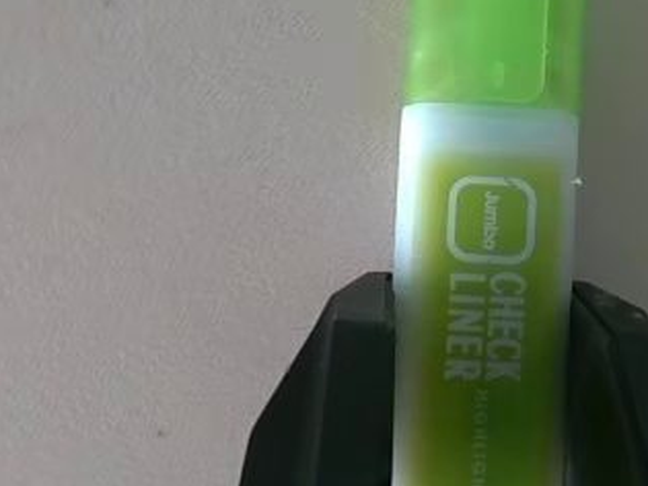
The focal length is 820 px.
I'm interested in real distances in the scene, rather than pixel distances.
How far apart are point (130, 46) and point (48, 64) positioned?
0.01 meters

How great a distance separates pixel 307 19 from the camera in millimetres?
121

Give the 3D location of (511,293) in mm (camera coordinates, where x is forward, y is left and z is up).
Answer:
(102, -24, -6)

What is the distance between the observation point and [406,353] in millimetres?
104

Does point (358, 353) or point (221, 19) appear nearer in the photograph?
point (358, 353)

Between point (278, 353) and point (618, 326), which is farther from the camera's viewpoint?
point (278, 353)

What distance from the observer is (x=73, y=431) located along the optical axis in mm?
123

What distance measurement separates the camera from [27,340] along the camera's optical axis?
0.12m

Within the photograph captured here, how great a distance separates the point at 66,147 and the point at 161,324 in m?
0.03

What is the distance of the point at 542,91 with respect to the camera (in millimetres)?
104

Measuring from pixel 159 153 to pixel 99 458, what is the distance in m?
0.04

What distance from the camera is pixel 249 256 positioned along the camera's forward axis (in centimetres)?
12.0

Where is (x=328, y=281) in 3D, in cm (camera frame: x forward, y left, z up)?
(11.9, -0.1, -0.6)

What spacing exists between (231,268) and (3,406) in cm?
4.0

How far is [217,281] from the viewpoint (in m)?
0.12

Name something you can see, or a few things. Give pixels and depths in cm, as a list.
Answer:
- lime-green highlighter (484, 254): 10.3 cm

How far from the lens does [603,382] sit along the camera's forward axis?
0.296 ft
